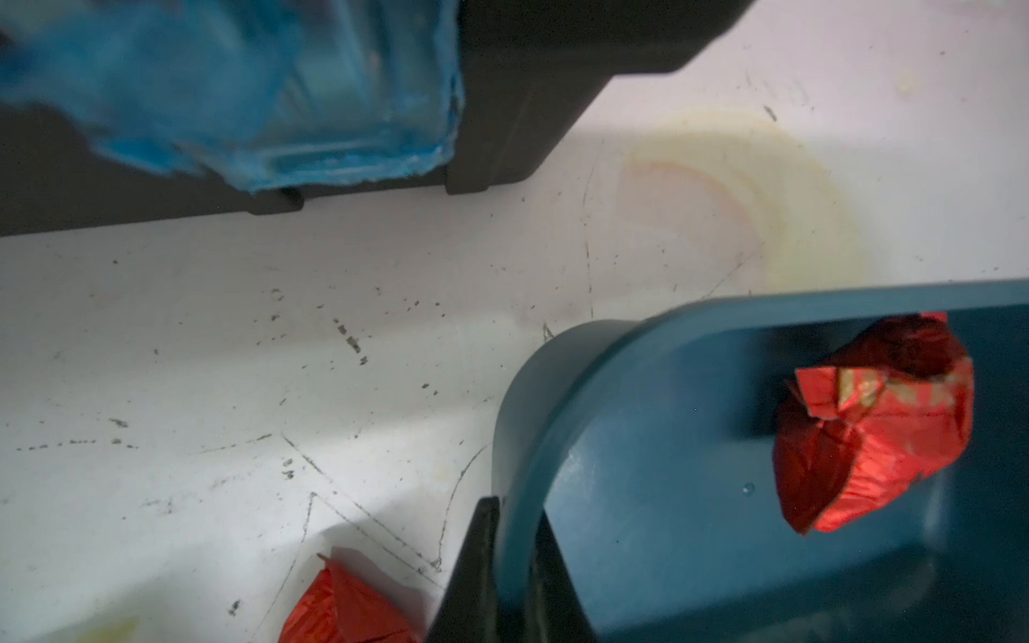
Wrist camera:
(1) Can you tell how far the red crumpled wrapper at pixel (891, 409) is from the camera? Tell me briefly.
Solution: Depth: 113 mm.
